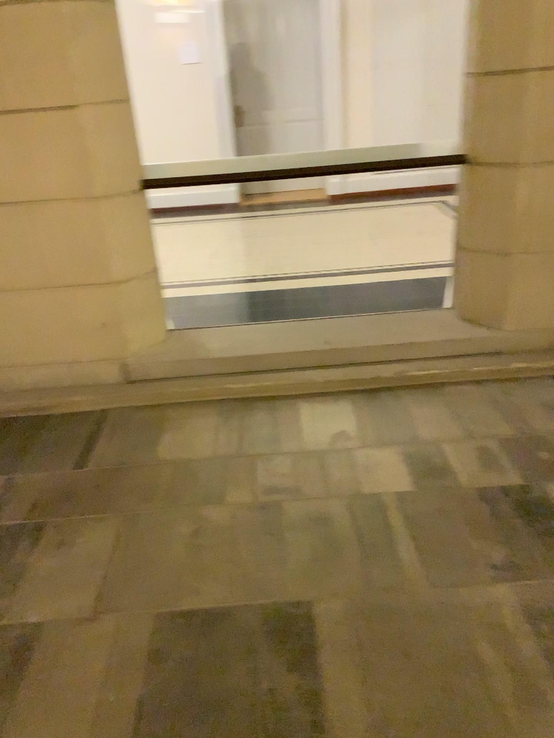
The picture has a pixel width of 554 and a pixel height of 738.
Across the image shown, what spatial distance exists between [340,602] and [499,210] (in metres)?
2.01

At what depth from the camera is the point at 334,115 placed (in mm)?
2943

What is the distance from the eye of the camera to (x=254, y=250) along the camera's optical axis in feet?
16.0

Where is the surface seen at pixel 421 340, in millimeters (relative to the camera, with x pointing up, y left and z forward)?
(104, -731, 3084)

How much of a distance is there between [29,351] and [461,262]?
2.25 m

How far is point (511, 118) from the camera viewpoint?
2725 mm

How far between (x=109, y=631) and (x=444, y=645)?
35.7 inches

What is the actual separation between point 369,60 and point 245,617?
8.05ft

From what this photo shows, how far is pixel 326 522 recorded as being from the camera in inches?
81.3

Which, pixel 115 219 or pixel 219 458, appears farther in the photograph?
pixel 115 219

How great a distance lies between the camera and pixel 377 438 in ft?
8.26

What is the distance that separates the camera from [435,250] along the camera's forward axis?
14.7 ft

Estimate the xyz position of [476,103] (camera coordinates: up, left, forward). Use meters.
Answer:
(1.17, -0.91, 2.78)

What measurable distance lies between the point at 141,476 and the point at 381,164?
1816 millimetres

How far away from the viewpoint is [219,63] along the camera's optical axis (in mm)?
2848

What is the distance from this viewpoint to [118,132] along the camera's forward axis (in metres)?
2.74

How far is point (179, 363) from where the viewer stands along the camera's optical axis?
3.08 metres

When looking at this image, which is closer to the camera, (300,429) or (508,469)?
(508,469)

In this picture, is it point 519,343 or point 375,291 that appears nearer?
point 519,343

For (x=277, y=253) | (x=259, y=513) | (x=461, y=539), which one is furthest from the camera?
(x=277, y=253)

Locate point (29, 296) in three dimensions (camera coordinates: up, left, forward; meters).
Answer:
(0.31, 1.20, 2.98)

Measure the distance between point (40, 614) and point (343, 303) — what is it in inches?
111

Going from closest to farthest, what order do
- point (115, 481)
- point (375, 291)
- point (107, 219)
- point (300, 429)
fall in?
point (115, 481) → point (300, 429) → point (107, 219) → point (375, 291)
